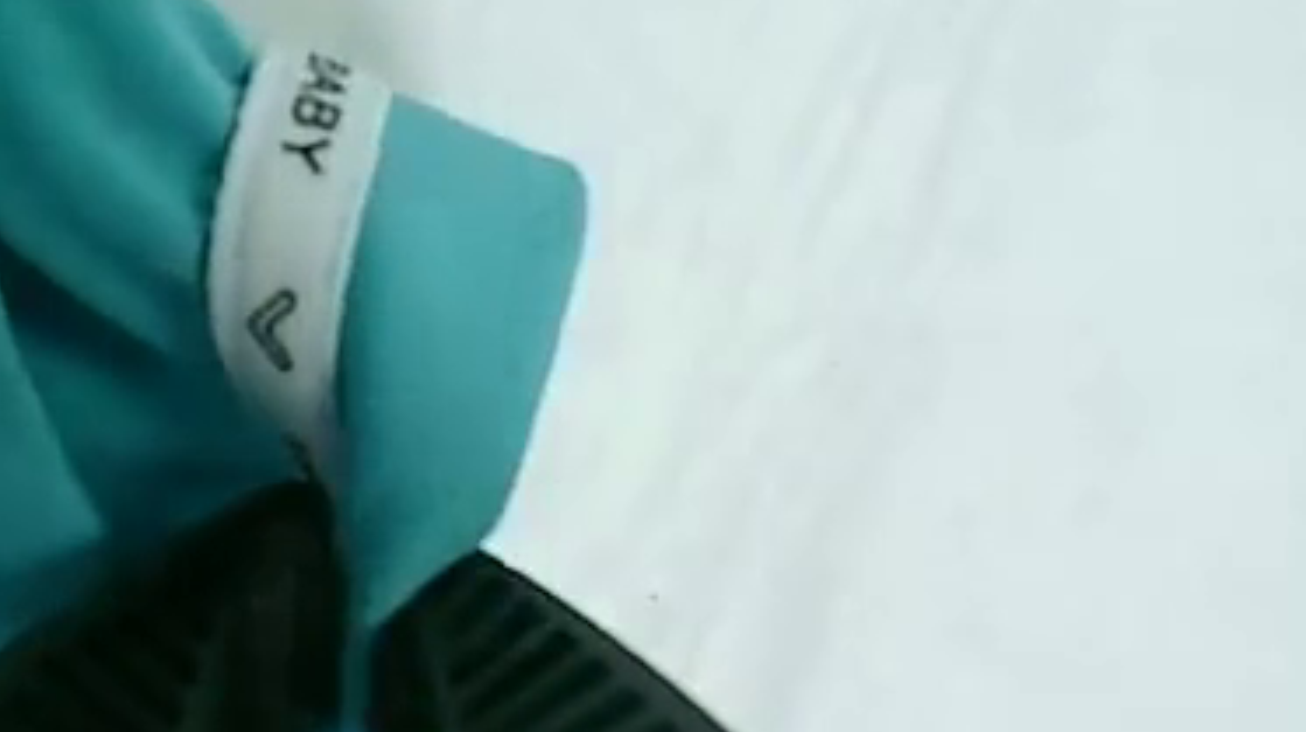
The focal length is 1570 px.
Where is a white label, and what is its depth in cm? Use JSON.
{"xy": [292, 250], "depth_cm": 12.4}
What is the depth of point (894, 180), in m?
0.157
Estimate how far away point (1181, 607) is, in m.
0.169
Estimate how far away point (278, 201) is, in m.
0.123
